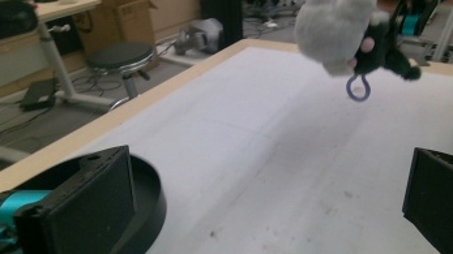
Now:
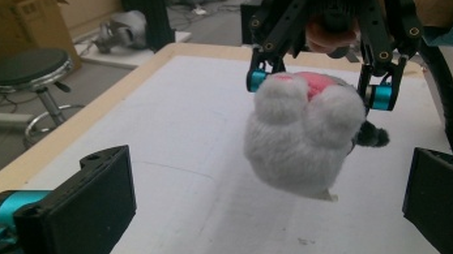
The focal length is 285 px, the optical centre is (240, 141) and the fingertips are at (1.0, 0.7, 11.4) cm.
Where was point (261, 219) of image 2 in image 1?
[312, 173]
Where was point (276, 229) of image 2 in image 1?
[324, 182]
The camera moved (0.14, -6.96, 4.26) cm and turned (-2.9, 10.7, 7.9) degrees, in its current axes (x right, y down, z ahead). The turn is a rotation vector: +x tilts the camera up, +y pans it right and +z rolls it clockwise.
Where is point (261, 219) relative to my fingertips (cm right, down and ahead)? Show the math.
Same point in image 1: (312, 173)
Lens distortion: small
Without the rotation = (312, 173) rotated by (2.9, -10.7, -7.9) degrees = (260, 151)
Disparity in y = 151 − 219 = -68 px
Pixels from centre = 151 − 141 = 10 px
Depth = (focal length × move down − pixels from centre × move ahead) ÷ disparity = (285 × (-6.96) − 10 × 4.26) ÷ (-68) = (-1983.6 − 42.6) ÷ (-68) = -2026.2 ÷ (-68) = 29.8 cm
Right of the camera = (x − centre x) × depth ÷ focal length = (261 − 240) × 29.8 ÷ 285 = 2.2 cm
Down from the camera = (y − centre y) × depth ÷ focal length = (219 − 141) × 29.8 ÷ 285 = 8.2 cm
From the fingertips = (right, down, depth) − fingertips = (2.2, 8.2, 29.8) − (1.0, 0.7, 11.4) = (1.2, 7.5, 18.4) cm
Would closing now pinch that exact spot? no
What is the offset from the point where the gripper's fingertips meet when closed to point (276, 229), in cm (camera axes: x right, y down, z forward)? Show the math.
Same point in image 1: (324, 182)
Lens distortion: small
Without the rotation = (324, 182) rotated by (2.9, -10.7, -7.9) degrees = (272, 158)
Disparity in y = 158 − 229 = -71 px
Pixels from centre = 158 − 141 = 17 px
Depth = (focal length × move down − pixels from centre × move ahead) ÷ disparity = (285 × (-6.96) − 17 × 4.26) ÷ (-71) = (-1983.6 − 72.42) ÷ (-71) = -2056.02 ÷ (-71) = 29.0 cm
Right of the camera = (x − centre x) × depth ÷ focal length = (276 − 240) × 29.0 ÷ 285 = 3.7 cm
Down from the camera = (y − centre y) × depth ÷ focal length = (229 − 141) × 29.0 ÷ 285 = 9.0 cm
From the fingertips = (right, down, depth) − fingertips = (3.7, 9.0, 29.0) − (1.0, 0.7, 11.4) = (2.7, 8.3, 17.6) cm
Would closing now pinch that exact spot? no
